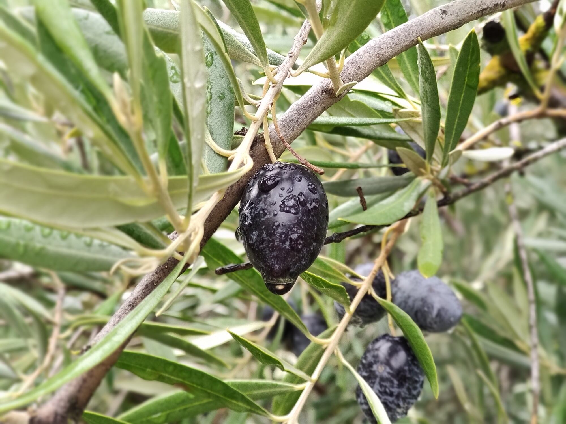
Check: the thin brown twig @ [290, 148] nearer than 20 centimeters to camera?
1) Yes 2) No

1)

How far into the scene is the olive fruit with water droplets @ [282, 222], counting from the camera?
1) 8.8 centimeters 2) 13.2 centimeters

2)

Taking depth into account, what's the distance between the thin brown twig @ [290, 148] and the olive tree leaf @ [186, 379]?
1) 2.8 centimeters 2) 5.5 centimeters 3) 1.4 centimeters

2)

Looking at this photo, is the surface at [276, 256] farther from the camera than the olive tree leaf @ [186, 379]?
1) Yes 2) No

2)

